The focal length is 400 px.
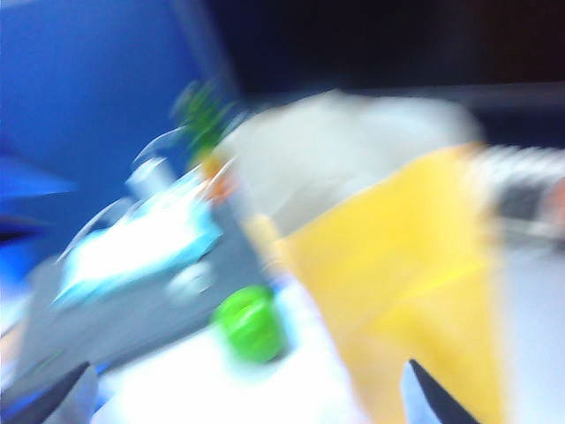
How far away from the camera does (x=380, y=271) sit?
18.1cm

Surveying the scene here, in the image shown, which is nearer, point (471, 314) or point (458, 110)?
point (471, 314)

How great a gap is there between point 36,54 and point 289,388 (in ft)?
2.074

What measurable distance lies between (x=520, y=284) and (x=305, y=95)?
0.383 meters

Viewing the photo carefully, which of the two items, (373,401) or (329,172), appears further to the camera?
(329,172)

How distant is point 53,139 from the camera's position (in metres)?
0.686

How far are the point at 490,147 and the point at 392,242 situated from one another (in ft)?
1.587

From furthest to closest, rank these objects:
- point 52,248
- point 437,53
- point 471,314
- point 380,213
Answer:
point 52,248 → point 437,53 → point 471,314 → point 380,213

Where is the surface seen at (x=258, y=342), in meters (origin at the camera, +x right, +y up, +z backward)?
(-0.031, -0.139, -0.424)

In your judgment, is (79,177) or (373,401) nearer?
(373,401)

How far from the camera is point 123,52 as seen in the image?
72.7cm

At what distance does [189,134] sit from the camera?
73.2 cm

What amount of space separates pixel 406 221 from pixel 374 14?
0.381 meters

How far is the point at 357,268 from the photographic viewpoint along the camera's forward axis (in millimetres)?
176

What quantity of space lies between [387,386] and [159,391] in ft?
1.116

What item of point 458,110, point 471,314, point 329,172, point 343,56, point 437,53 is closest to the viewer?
point 471,314

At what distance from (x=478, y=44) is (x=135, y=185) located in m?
0.640

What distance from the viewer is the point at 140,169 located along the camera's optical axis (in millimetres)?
794

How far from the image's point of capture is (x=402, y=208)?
17.3cm

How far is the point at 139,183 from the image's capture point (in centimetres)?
79.4

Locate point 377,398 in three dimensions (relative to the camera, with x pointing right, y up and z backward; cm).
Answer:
(4.8, -10.0, -21.4)

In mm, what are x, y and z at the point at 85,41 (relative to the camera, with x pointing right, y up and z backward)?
(-343, 287, -683)

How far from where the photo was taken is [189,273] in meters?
0.563
